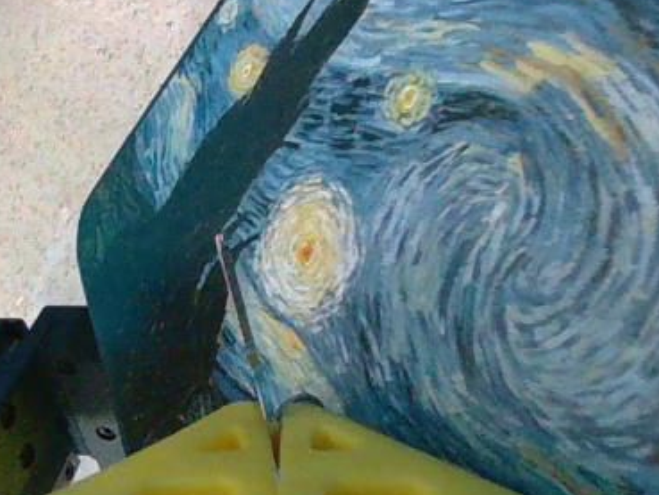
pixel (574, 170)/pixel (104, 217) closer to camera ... pixel (574, 170)
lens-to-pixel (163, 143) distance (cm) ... 14.6
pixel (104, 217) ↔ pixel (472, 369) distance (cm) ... 9.9
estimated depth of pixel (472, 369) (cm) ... 9.4
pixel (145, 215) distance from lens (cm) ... 14.7
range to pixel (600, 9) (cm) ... 8.6
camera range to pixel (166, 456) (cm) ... 7.8
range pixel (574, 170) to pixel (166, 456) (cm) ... 5.8
